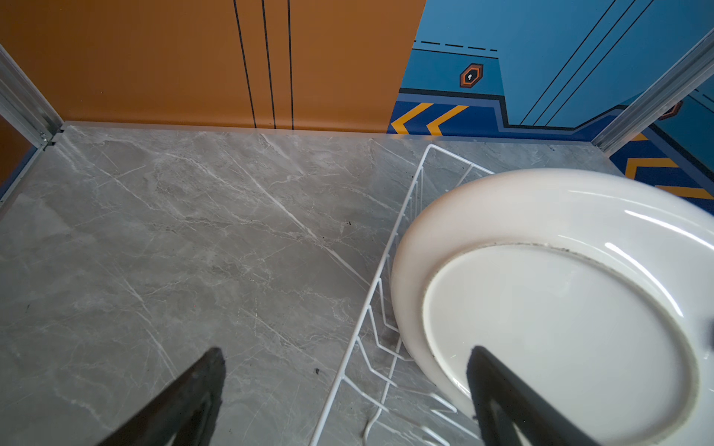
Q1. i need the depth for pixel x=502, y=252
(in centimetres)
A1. 14.8 centimetres

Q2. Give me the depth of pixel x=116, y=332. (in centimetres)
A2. 26.8 centimetres

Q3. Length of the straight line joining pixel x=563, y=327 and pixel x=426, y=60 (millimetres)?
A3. 440 millimetres

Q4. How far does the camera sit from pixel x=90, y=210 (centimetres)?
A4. 33.9 centimetres

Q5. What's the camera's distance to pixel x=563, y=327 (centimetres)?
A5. 14.6 centimetres

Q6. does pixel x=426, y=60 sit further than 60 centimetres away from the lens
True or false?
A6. false

